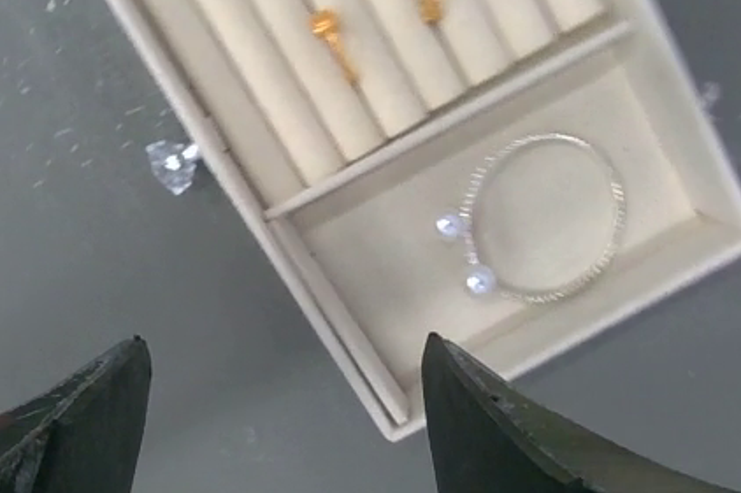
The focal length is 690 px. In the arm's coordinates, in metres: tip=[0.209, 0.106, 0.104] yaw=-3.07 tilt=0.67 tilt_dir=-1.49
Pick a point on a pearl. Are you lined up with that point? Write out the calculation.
Pearl: pixel (480, 279)
Going straight down, the gripper lands at: (288, 282)
Error right in the picture: about 0.066 m
Error up in the picture: about -0.003 m
Picture right, in the arm's axes = (cos(yaw), sin(yaw)) = (cos(-3.07), sin(-3.07)) = (-0.997, -0.072)
Picture up, in the arm's axes = (-sin(yaw), cos(yaw)) = (0.072, -0.997)
Move = error right * picture right + error up * picture up = 0.066 * (-0.997, -0.072) + (-0.003) * (0.072, -0.997) = (-0.066, -0.002) m
Goal = tip + move = (0.209, 0.106) + (-0.066, -0.002) = (0.143, 0.104) m
Distance to move = sqrt((-0.066)^2 + (-0.002)^2) = 0.066 m
Lined up (within 0.02 m)? 0.066 >= 0.02, so no
